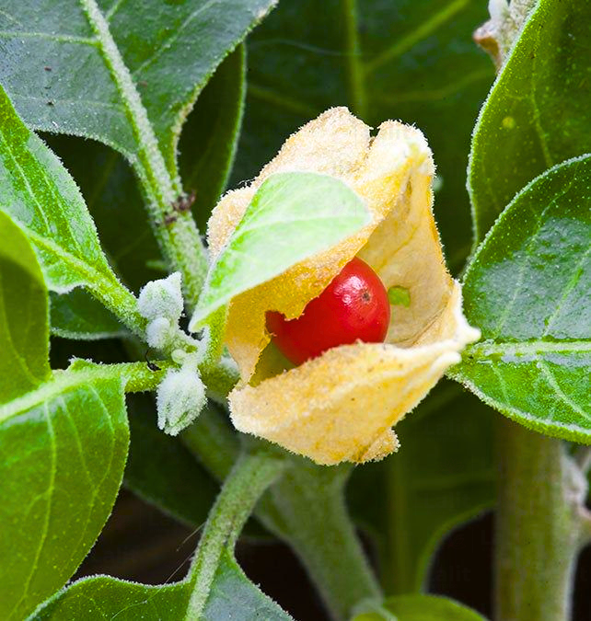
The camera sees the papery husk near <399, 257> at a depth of 9.7 centimetres.
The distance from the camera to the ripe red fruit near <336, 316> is 9.1 centimetres.
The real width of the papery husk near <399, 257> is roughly 1.6 centimetres.
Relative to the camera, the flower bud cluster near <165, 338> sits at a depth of 9.5 centimetres.
